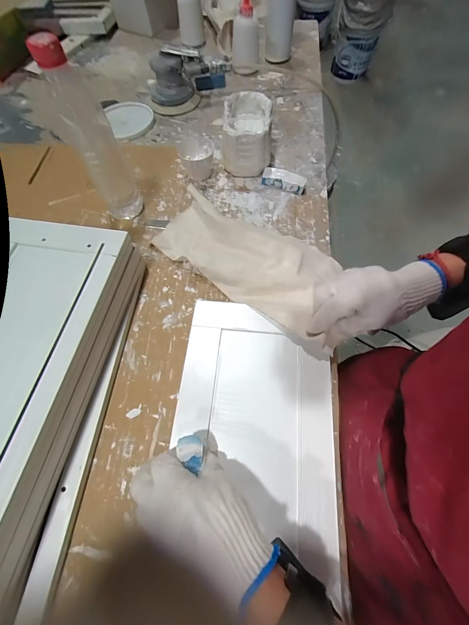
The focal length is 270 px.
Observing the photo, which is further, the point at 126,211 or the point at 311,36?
the point at 311,36

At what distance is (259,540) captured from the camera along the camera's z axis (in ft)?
0.663

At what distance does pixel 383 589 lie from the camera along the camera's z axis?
22.8cm

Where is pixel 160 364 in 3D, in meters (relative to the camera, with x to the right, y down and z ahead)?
(-0.096, 0.068, 0.354)

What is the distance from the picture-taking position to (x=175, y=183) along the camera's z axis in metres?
0.505

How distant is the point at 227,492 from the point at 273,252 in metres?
0.298

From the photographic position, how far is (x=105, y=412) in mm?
332

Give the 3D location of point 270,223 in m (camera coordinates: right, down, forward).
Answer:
(0.060, -0.148, 0.452)

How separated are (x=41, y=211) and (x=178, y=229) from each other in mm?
272

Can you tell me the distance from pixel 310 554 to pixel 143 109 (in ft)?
2.758

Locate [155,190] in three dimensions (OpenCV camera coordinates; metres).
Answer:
(-0.146, -0.224, 0.500)

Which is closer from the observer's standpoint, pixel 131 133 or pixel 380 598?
pixel 380 598

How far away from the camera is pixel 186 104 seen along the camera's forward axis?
62.0cm

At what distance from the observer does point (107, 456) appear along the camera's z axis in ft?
1.020

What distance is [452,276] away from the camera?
29.0cm

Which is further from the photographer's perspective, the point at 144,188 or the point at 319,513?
the point at 144,188

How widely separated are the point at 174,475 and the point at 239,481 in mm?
82

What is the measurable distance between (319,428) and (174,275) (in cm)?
28.6

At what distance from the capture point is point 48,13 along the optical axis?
0.846 meters

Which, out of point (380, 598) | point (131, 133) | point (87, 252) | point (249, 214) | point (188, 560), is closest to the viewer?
point (188, 560)

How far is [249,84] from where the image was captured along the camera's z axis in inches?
27.06

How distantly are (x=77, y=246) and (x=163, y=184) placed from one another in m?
0.231

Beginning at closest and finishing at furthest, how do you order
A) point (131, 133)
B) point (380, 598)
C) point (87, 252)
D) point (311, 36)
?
point (380, 598) < point (87, 252) < point (131, 133) < point (311, 36)
